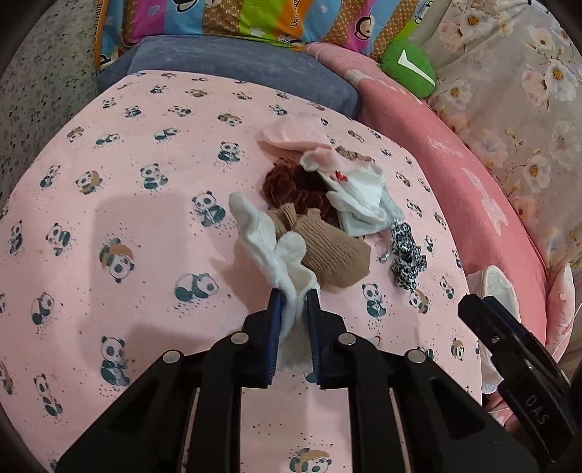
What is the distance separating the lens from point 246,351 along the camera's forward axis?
2.90 inches

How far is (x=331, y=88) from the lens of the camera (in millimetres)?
573

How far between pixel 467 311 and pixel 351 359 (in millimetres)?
94

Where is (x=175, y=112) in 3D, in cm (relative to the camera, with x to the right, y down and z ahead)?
(-15.7, -16.7, 24.4)

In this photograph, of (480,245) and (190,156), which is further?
(480,245)

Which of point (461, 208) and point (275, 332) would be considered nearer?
point (275, 332)

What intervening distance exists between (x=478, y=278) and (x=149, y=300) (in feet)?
1.572

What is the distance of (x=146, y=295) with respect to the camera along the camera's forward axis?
133 mm

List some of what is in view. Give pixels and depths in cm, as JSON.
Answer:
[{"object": "white glove", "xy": [269, 244], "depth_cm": 13.4}, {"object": "pink panda cloth", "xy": [118, 203], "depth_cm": 15.6}, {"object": "leopard-print cloth", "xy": [407, 255], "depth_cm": 22.1}, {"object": "dark red scrunchie", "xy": [291, 185], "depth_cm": 20.1}, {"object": "tan sock", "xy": [331, 251], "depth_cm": 16.5}]

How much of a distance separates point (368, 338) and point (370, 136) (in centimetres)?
37.8

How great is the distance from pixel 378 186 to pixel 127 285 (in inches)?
10.12

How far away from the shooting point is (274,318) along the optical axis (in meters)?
0.093

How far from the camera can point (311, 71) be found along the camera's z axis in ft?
1.926

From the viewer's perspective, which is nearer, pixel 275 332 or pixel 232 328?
pixel 275 332

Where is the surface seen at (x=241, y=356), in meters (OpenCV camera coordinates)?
(-0.018, 0.043, 0.072)

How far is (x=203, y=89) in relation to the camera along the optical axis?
296mm

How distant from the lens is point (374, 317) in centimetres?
18.9

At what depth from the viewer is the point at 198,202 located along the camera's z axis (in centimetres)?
18.6
